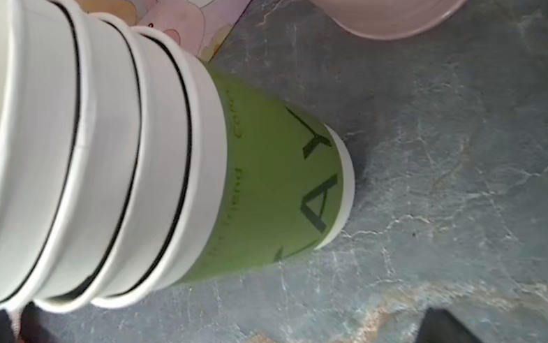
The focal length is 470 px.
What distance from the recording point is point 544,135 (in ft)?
0.663

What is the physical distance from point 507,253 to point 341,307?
76mm

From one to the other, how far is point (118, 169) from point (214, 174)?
0.033 meters

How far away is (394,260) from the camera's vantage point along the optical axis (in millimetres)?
231

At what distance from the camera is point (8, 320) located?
3.79 inches

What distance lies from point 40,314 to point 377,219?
0.949 ft

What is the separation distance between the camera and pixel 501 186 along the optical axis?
209 mm

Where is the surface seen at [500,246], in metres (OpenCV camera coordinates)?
(0.087, 0.025, 0.208)

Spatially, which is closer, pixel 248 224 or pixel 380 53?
pixel 248 224

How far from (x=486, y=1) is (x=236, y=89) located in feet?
0.421

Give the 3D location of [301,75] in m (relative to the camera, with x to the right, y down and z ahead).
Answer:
(0.015, -0.052, 0.267)

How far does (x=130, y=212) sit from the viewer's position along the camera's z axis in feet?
0.407

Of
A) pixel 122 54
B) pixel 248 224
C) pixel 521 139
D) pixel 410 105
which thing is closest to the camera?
pixel 122 54

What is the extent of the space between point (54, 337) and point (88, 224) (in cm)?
29.8

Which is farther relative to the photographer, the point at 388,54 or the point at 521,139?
the point at 388,54

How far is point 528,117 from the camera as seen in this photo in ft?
0.674

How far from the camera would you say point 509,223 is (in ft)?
0.680

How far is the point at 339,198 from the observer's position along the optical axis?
21.1 cm

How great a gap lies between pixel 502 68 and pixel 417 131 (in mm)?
43

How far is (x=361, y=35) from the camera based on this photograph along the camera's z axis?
24.1 centimetres

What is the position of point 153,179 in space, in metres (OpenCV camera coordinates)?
(-0.033, 0.002, 0.127)

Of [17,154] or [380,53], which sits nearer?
[17,154]

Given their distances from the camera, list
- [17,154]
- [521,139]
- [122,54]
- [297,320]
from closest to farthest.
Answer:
1. [17,154]
2. [122,54]
3. [521,139]
4. [297,320]
